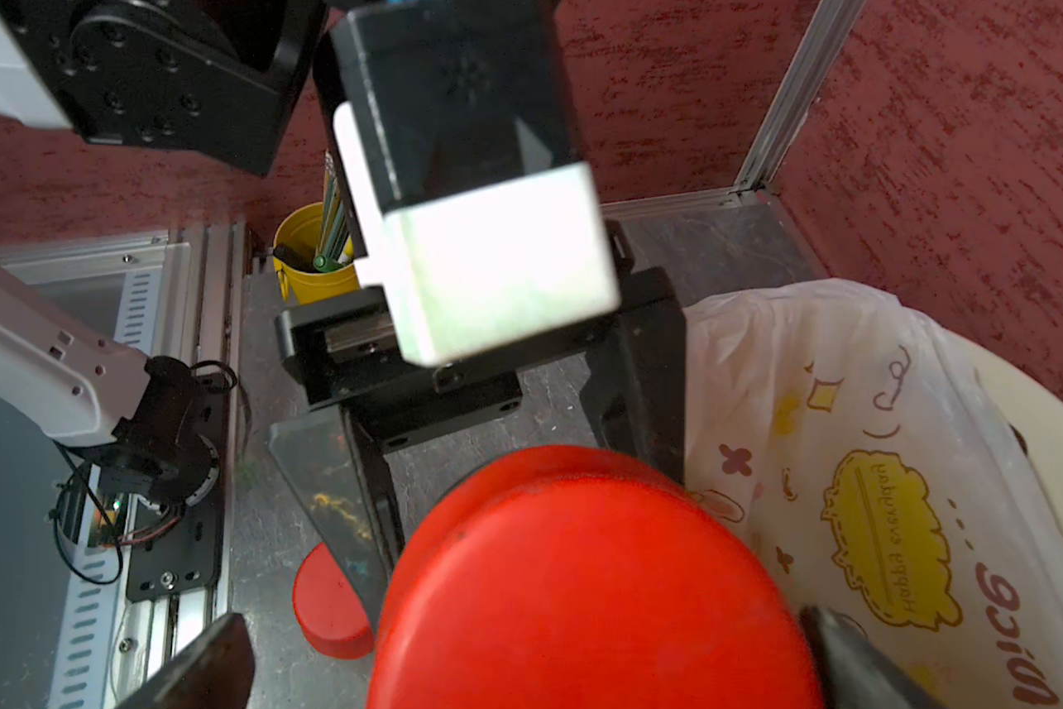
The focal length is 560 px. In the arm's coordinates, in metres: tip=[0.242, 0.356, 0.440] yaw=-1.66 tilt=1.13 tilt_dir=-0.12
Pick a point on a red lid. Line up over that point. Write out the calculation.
Red lid: pixel (594, 682)
Where the gripper would land: (519, 651)
Offset right in the picture ≈ 0.009 m
Offset up in the picture ≈ -0.006 m
Picture right, in the arm's axes = (cos(yaw), sin(yaw)) = (cos(-1.66), sin(-1.66)) = (-0.089, -0.996)
Picture up, in the arm's axes = (-sin(yaw), cos(yaw)) = (0.996, -0.089)
Move = offset right * picture right + offset up * picture up = 0.009 * (-0.089, -0.996) + (-0.006) * (0.996, -0.089) = (-0.007, -0.008) m
New position = tip + move = (0.242, 0.356) + (-0.007, -0.008) = (0.235, 0.348) m
Distance to move = sqrt((-0.007)^2 + (-0.008)^2) = 0.011 m
Already lined up (within 0.02 m)? 0.011 < 0.02, so yes
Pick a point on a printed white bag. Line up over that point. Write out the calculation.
Printed white bag: pixel (859, 465)
Where the gripper would land: (519, 651)
Offset right in the picture ≈ 0.220 m
Offset up in the picture ≈ 0.134 m
Picture right, in the arm's axes = (cos(yaw), sin(yaw)) = (cos(-1.66), sin(-1.66)) = (-0.089, -0.996)
Picture up, in the arm's axes = (-sin(yaw), cos(yaw)) = (0.996, -0.089)
Move = offset right * picture right + offset up * picture up = 0.220 * (-0.089, -0.996) + 0.134 * (0.996, -0.089) = (0.114, -0.231) m
New position = tip + move = (0.242, 0.356) + (0.114, -0.231) = (0.356, 0.125) m
Distance to move = sqrt(0.114^2 + (-0.231)^2) = 0.258 m
Already lined up (within 0.02 m)? 0.258 >= 0.02, so no
